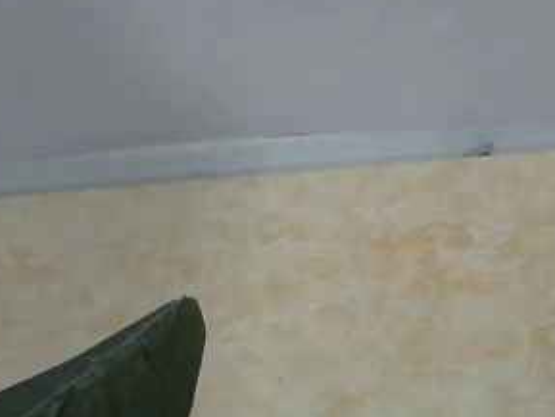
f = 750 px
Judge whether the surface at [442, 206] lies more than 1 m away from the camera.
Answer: Nope
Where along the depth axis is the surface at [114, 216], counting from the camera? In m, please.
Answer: 0.631 m
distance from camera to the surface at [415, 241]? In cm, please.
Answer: 57.0 cm
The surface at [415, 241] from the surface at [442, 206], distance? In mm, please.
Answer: 40 mm
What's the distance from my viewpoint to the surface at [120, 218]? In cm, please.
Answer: 62.8 cm
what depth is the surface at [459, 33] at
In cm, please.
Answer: 56.5 cm
